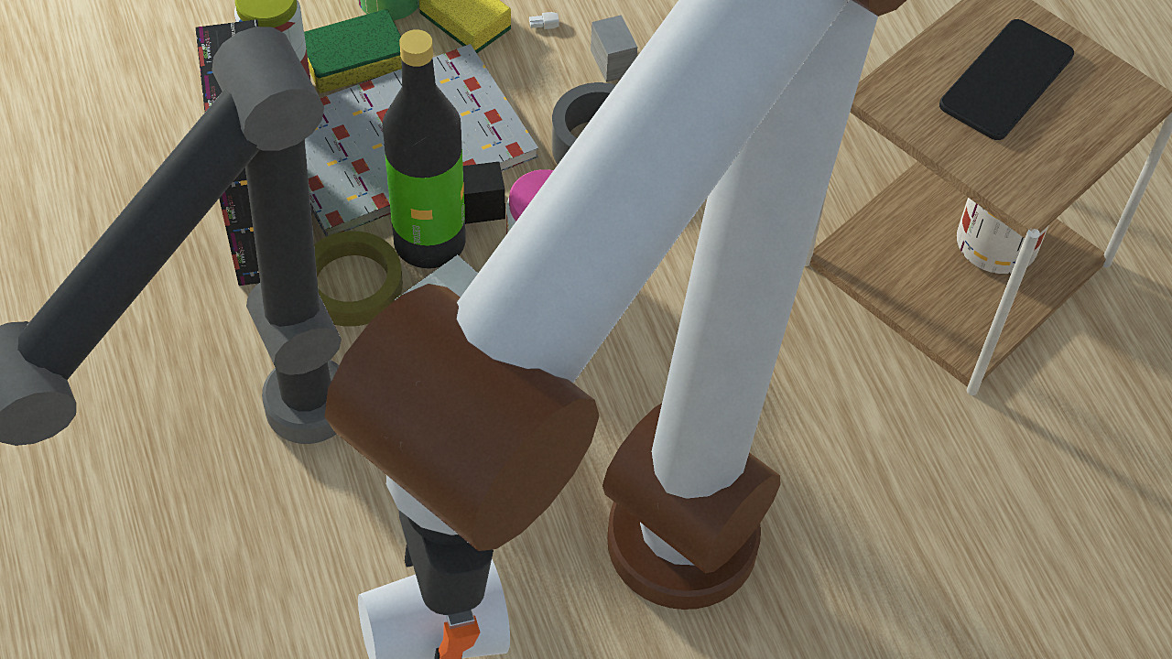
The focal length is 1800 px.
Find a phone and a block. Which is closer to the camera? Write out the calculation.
Phone: at (1006, 79), depth ≈ 168.4 cm
Block: at (483, 192), depth ≈ 187.0 cm
Comparison: 168.4 < 187.0
Answer: phone
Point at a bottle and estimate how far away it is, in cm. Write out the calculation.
Position in the image: (424, 162)
Edge pixels: (384, 150), (461, 147)
Size in pixels = √((461 - 384)² + (150 - 147)²) = 77 px
Real size ≈ 7.4 cm
Depth = focal length × real size / size in pixels = 1800 × 7.4 / 77 = 173.0 cm
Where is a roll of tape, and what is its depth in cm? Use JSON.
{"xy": [365, 249], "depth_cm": 186.9}
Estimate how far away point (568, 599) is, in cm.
166.7
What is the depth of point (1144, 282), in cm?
189.3
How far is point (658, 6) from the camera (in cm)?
209.5
